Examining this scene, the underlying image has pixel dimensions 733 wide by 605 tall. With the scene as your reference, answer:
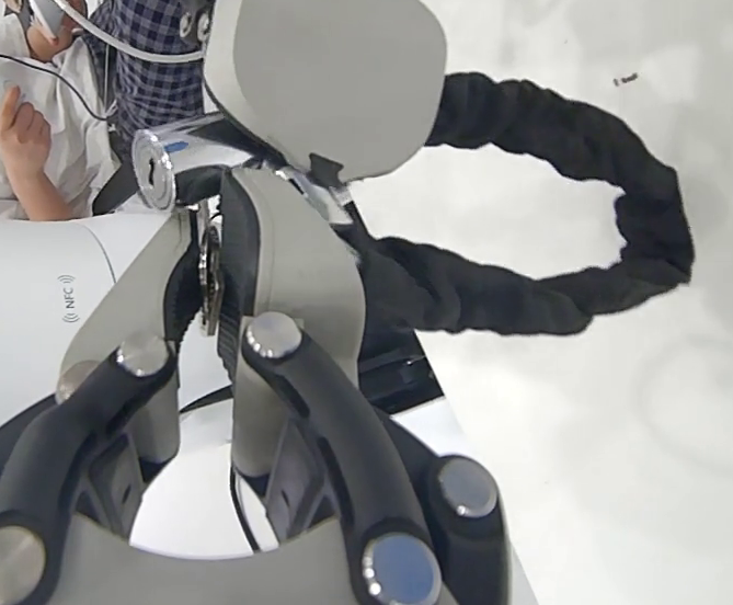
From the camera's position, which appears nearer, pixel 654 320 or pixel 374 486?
pixel 374 486

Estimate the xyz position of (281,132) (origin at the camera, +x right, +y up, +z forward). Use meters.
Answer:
(-0.017, 0.033, 0.100)

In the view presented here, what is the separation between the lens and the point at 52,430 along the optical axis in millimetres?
68

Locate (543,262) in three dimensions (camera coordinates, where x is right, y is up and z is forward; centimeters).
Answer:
(11.2, 2.7, 37.6)

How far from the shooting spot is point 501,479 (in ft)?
1.393

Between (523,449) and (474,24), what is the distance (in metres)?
0.295

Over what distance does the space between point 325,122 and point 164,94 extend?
0.598m

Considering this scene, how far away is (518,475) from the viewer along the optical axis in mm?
416

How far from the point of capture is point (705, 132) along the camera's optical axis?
305mm

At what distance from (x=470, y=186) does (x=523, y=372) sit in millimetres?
131

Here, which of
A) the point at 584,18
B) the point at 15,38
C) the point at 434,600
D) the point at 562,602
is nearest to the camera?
the point at 434,600

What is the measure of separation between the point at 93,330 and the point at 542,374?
13.56 inches

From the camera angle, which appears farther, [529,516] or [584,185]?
[529,516]

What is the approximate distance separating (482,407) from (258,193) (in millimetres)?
350

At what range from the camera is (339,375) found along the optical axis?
0.283 feet

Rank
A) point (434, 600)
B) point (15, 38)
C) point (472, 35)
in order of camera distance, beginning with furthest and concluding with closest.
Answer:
point (15, 38) → point (472, 35) → point (434, 600)

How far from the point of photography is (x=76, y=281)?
36.2 cm

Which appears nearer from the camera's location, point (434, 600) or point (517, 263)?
point (434, 600)

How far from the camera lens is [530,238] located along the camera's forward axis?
0.377 meters

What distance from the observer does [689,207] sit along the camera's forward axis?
0.318 m

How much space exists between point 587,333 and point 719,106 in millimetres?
146

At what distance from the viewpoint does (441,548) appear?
0.078 meters

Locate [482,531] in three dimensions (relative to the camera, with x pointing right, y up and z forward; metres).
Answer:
(0.014, -0.029, 0.079)
